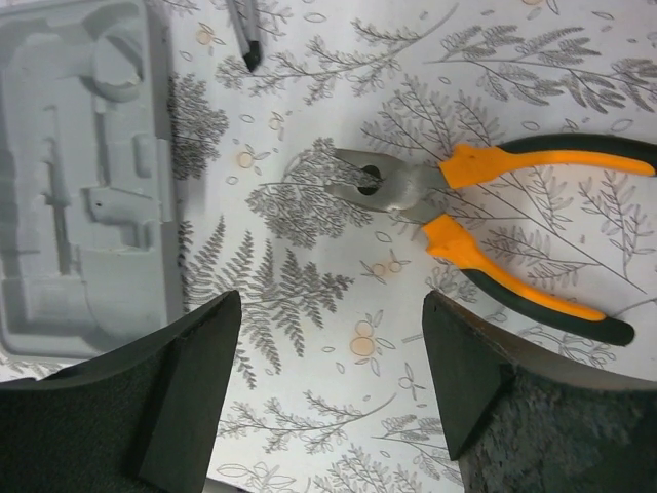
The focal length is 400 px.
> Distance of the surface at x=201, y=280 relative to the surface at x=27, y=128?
About 15.0 centimetres apart.
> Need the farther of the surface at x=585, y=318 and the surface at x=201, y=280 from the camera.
My answer is the surface at x=201, y=280.
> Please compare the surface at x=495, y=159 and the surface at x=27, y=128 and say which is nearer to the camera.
The surface at x=495, y=159.
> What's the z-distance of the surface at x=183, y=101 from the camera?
It's roughly 22.8 centimetres from the lens.
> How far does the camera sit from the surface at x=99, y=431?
Looks like 6.1 centimetres.
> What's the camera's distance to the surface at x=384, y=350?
It's 21.8 centimetres away.
